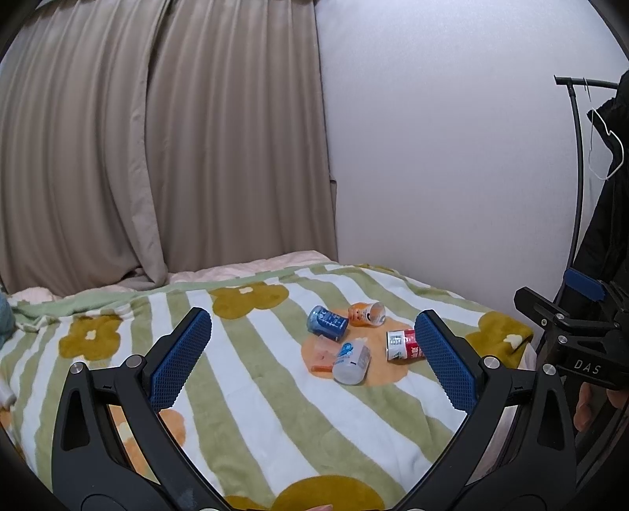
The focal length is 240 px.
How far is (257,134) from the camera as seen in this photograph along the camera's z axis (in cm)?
105.0

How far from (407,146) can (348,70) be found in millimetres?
508

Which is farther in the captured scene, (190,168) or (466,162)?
(190,168)

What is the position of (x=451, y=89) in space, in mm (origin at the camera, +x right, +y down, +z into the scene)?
(427, -484, 546)

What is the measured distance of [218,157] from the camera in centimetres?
100.8

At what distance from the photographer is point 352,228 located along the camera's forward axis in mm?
1152

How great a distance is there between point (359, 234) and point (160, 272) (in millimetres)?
893

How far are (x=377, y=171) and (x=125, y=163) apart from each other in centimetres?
104.1

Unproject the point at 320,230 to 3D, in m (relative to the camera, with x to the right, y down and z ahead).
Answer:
(0.039, -0.081, 1.284)

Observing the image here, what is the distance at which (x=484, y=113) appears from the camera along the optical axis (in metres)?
0.48

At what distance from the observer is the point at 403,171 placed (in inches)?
32.23

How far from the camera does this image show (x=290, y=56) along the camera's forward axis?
987mm

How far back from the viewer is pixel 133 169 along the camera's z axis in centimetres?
74.5

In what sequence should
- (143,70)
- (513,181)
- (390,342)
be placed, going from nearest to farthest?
(390,342)
(513,181)
(143,70)

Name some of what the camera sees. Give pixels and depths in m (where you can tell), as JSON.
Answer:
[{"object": "striped flower blanket", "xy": [244, 413]}, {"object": "red-and-white cup", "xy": [404, 345]}, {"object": "white wall", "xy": [433, 157], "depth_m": 0.691}, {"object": "blue cup", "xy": [327, 322]}, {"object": "clear pinkish cup", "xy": [324, 355]}, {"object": "white-and-blue cup", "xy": [352, 363], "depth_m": 0.325}]

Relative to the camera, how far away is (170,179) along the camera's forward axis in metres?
0.95

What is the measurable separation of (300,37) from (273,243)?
3.893 ft

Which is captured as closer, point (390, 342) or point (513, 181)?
point (390, 342)
